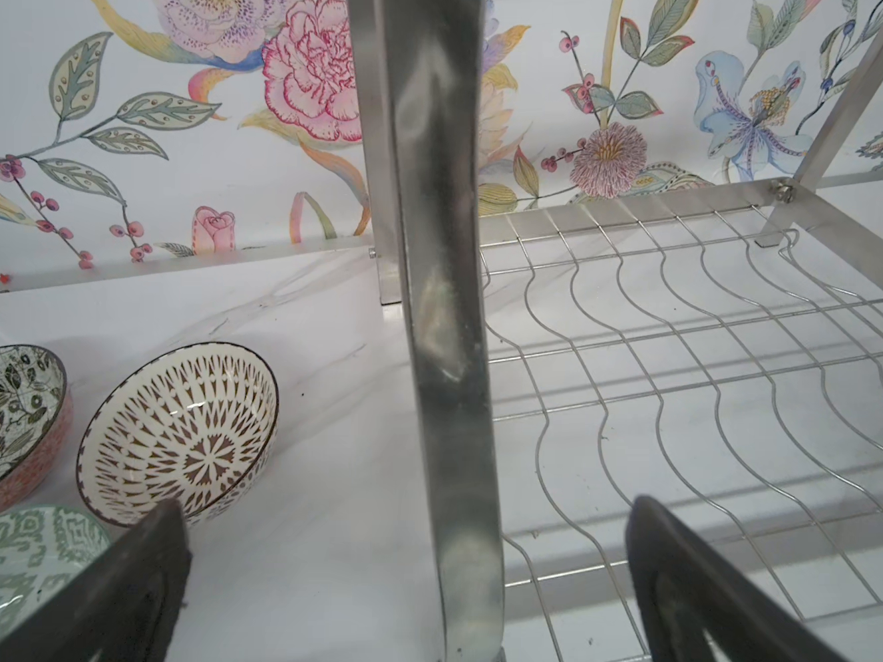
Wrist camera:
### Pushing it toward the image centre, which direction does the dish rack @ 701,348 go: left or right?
left

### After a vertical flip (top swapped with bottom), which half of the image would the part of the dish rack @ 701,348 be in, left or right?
right

